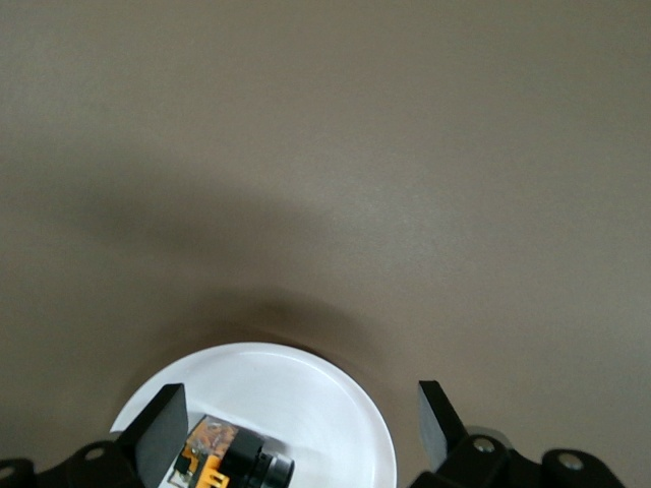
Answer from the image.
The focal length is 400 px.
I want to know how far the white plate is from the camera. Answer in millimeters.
approx. 259mm
